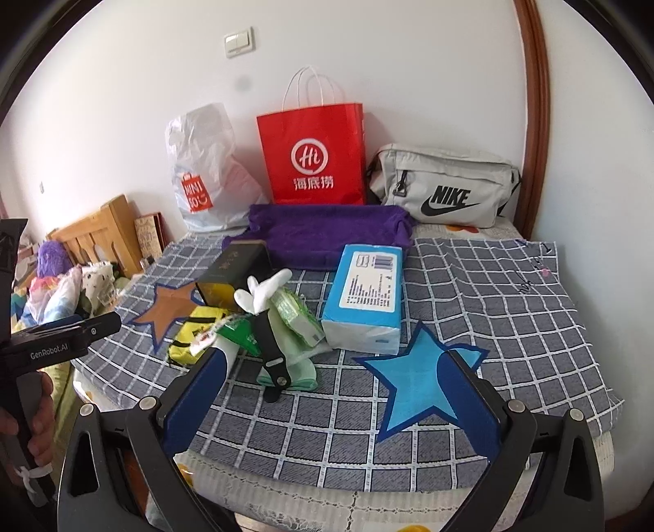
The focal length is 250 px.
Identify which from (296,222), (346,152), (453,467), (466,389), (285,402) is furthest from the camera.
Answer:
(296,222)

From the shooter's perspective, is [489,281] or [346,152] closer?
[489,281]

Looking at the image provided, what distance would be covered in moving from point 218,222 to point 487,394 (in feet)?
2.09

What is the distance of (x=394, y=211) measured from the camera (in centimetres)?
53.5

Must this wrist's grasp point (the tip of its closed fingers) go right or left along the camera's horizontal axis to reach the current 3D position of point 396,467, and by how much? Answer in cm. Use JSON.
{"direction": "right", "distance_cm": 5.9}

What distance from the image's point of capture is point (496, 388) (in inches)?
8.95

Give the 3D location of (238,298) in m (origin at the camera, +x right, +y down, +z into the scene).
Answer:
(-0.122, 0.025, 0.314)

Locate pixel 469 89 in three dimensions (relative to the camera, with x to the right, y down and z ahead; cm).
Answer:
(35.5, -48.9, 43.9)

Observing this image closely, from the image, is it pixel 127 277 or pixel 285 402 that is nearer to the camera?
pixel 285 402

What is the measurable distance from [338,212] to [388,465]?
510 millimetres

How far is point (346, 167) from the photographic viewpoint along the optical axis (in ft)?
1.72

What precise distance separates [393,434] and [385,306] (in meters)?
0.14

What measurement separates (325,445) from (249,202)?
0.55 meters

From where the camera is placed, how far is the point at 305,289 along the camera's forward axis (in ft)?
1.31

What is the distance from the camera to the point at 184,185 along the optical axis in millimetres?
514

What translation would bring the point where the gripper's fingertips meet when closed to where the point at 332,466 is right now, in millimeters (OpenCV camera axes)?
(-1, 141, 62)

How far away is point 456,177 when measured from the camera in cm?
47.8

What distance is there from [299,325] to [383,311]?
0.09 m

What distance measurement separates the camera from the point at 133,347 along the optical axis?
1.042 feet

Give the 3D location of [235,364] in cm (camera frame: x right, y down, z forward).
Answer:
(-12.5, 11.0, 29.7)

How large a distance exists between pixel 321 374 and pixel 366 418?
0.246 feet

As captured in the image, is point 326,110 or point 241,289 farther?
point 326,110

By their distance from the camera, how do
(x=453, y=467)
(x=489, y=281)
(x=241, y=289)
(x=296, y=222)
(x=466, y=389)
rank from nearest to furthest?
(x=466, y=389) < (x=453, y=467) < (x=241, y=289) < (x=489, y=281) < (x=296, y=222)

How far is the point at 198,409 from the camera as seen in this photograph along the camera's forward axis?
0.08 m

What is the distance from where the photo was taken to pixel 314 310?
1.195 feet

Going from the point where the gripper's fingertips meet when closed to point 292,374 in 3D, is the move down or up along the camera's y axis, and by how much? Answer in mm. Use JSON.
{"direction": "down", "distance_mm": 70}

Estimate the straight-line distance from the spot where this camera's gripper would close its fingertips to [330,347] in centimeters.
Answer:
18.2
